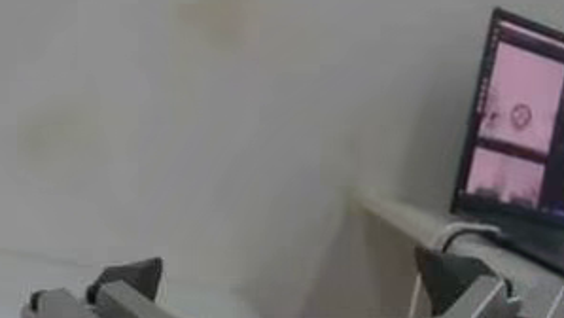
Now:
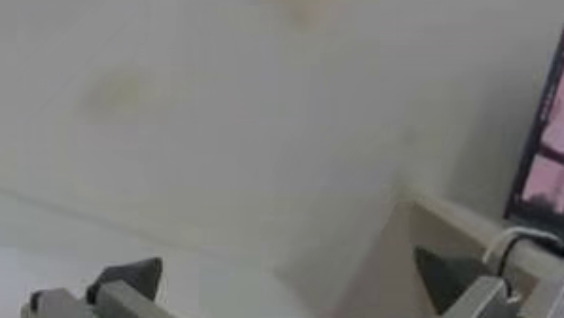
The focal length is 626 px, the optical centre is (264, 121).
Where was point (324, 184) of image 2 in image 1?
[271, 198]
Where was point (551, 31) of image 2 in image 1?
[481, 24]
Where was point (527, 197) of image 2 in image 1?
[471, 190]
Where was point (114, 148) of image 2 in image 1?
[55, 185]
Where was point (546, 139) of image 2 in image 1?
[484, 130]
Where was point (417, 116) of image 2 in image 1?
[357, 121]
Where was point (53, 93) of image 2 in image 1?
out of view
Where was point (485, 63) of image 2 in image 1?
[419, 61]
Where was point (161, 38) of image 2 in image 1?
[91, 72]
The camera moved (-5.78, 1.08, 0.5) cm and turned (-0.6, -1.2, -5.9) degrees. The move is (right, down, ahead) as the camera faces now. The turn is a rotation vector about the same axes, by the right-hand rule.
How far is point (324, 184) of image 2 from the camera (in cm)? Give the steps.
In image 1: (271, 198)
Lens distortion: small
Corrected for the turn = (271, 198) rotated by (0.6, 1.2, 5.9) degrees = (276, 192)
Disparity in x = 276 − 324 = -48 px
Pixels from centre = 276 − 264 = 12 px
Depth = (focal length × move right − pixels from centre × move ahead) ÷ disparity = (626 × (-5.78) − 12 × 0.5) ÷ (-48) = (-3618.28 − 6) ÷ (-48) = -3624.28 ÷ (-48) = 75.5 cm
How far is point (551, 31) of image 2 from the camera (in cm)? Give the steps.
In image 1: (481, 24)
Lens distortion: small
Corrected for the turn = (481, 24) rotated by (0.6, 1.2, 5.9) degrees = (505, 40)
Disparity in x = 505 − 551 = -46 px
Pixels from centre = 505 − 264 = 241 px
Depth = (focal length × move right − pixels from centre × move ahead) ÷ disparity = (626 × (-5.78) − 241 × 0.5) ÷ (-46) = (-3618.28 − 120.5) ÷ (-46) = -3738.78 ÷ (-46) = 81.3 cm
